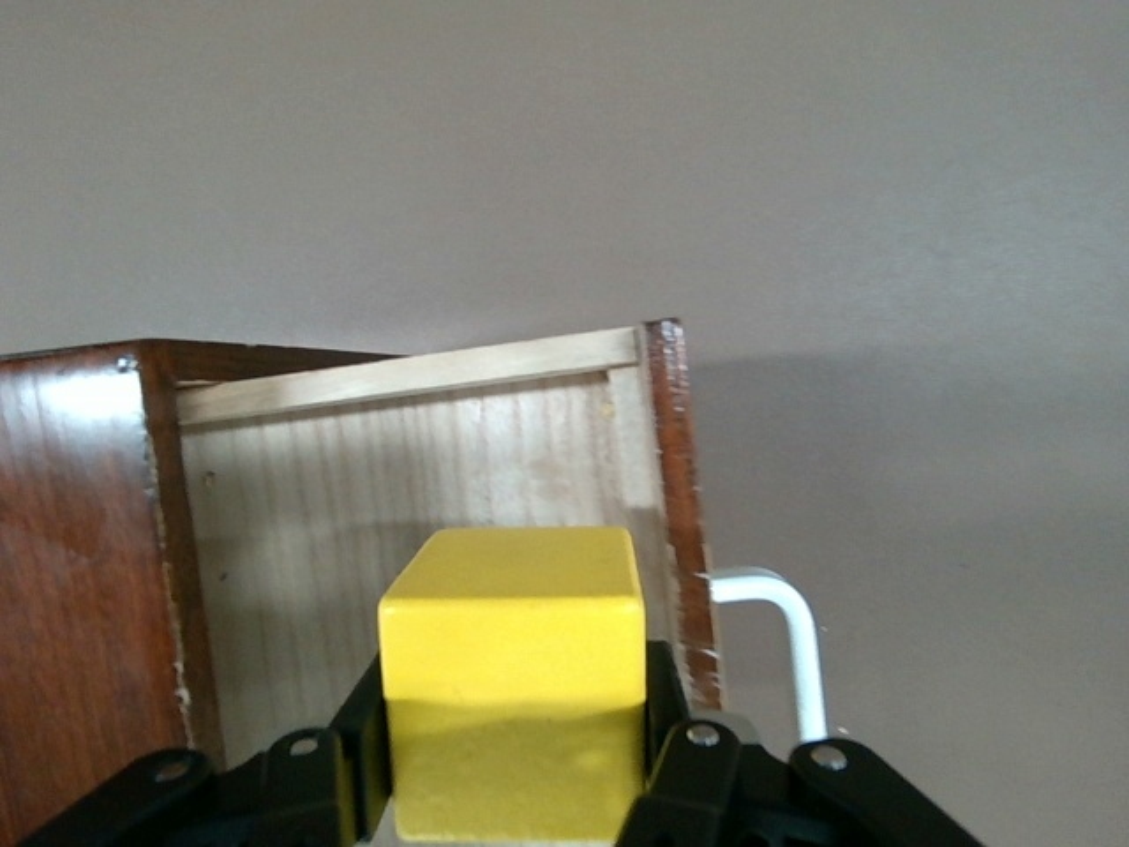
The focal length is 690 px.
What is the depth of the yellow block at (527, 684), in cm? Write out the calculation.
Physical size ≈ 5.0 cm
Edge pixels: (384, 687), (645, 682)
Size in pixels = √((645 − 384)² + (687 − 682)²) = 261 px
Distance from the camera = focal length × physical size ÷ size in pixels = 690 × 5.0 ÷ 261 = 13.2 cm
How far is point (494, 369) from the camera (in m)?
0.19
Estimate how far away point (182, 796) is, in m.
0.10
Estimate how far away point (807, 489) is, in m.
0.35
